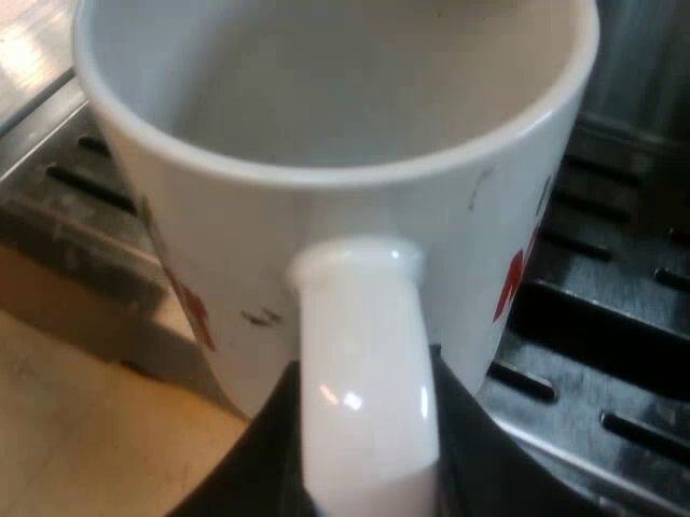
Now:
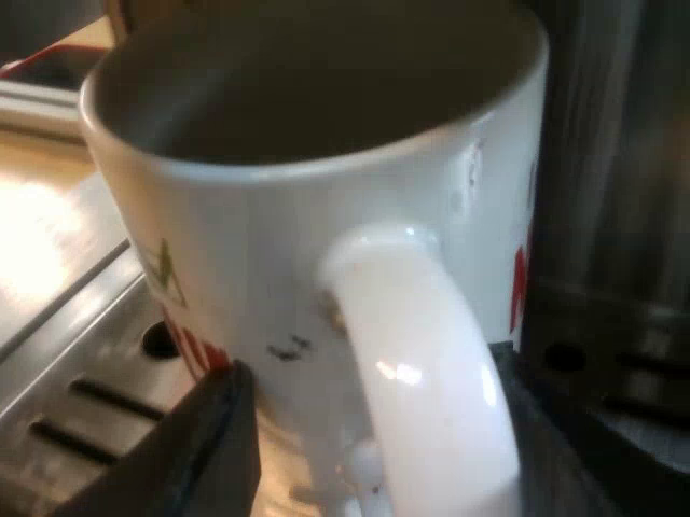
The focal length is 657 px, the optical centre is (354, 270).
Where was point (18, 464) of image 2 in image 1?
[39, 197]
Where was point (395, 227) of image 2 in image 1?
moved
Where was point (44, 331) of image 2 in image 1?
[53, 98]
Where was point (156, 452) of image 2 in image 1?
on the gripper
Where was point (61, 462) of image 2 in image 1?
[74, 198]
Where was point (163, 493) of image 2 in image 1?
on the gripper
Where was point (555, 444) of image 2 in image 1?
on the gripper
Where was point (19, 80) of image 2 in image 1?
out of view
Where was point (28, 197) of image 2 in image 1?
out of view
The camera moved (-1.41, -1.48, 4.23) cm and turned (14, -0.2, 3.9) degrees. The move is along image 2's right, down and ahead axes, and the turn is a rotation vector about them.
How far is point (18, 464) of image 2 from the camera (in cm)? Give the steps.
Same point in image 1: (39, 197)
Lens distortion: small
Without the rotation = (39, 197) rotated by (-14, 0.2, -3.9) degrees = (41, 380)
Shift in y = 380 − 464 = -84 px
Pixels from centre = 380 − 270 = 110 px
Depth = (focal length × move down − pixels from centre × move ahead) ÷ shift = (657 × (-1.48) − 110 × 4.23) ÷ (-84) = (-972.36 − 465.3) ÷ (-84) = -1437.66 ÷ (-84) = 17.1 cm
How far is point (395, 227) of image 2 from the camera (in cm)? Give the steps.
Same point in image 1: it moved, so can't triangulate
Depth by eye ≈ 10.6 cm
